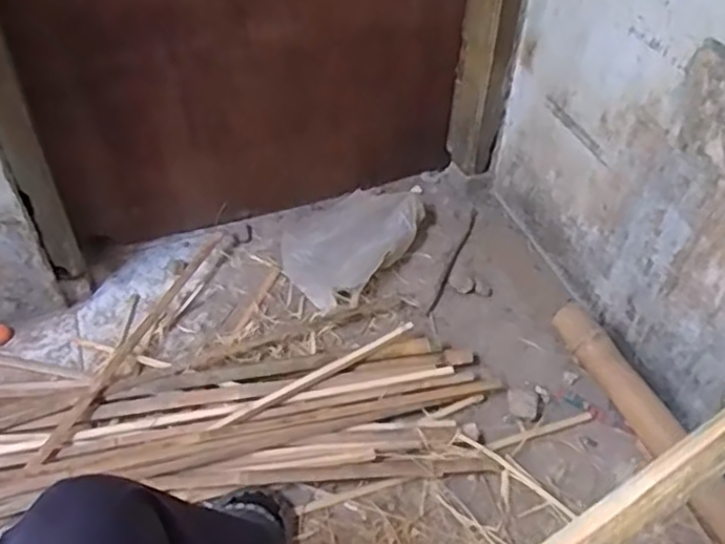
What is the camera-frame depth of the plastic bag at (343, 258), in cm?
140.4
